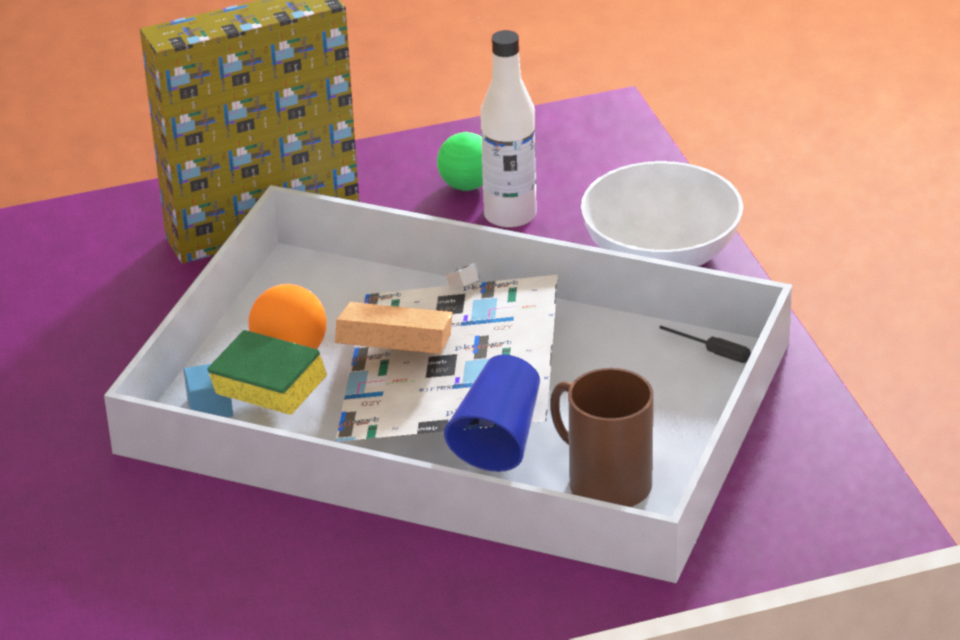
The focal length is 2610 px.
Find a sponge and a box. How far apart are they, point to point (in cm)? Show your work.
Sponge: at (267, 372), depth ≈ 261.9 cm
Box: at (247, 113), depth ≈ 285.5 cm
Gap in the image plane ≈ 28.1 cm
Depth gap = 285.5 - 261.9 = 23.6 cm
Straight-line distance = sqrt(gap in the image plane^2 + depth gap^2) = sqrt(28.1^2 + 23.6^2) = 36.7 cm
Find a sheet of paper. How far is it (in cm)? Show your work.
Position in the image: (446, 377)
Edge pixels: (350, 367), (551, 348)
Size in pixels = sqrt((551 - 350)^2 + (367 - 348)^2) = 202 px
Actual size ≈ 20.9 cm
Depth = focal length * actual size / size in pixels = 2610 * 20.9 / 202 = 270.0 cm
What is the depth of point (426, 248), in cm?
287.7
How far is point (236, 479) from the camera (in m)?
2.619
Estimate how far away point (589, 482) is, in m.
2.551
